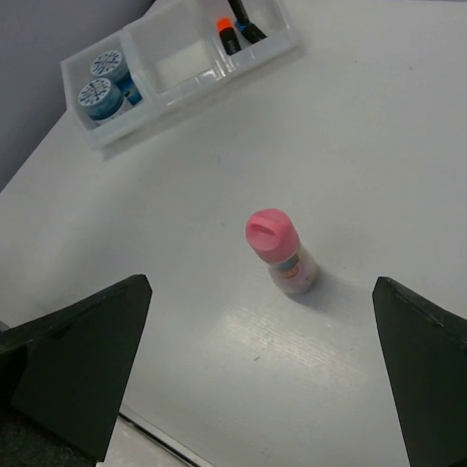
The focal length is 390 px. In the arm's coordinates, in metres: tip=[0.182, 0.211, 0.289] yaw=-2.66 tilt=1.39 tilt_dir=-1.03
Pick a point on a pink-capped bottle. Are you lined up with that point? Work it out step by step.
Pink-capped bottle: pixel (271, 234)
Where the gripper would land if it went straight down: (355, 388)
Offset right in the picture ≈ -0.044 m
Offset up in the picture ≈ 0.109 m
Picture right, in the arm's axes = (cos(yaw), sin(yaw)) = (cos(-2.66), sin(-2.66)) = (-0.886, -0.463)
Picture up, in the arm's axes = (-sin(yaw), cos(yaw)) = (0.463, -0.886)
Move = offset right * picture right + offset up * picture up = -0.044 * (-0.886, -0.463) + 0.109 * (0.463, -0.886) = (0.089, -0.076) m
Target = tip + move = (0.182, 0.211) + (0.089, -0.076) = (0.271, 0.135) m
Distance to move = sqrt(0.089^2 + (-0.076)^2) = 0.117 m
Lined up (within 0.02 m)? 0.117 >= 0.02, so no
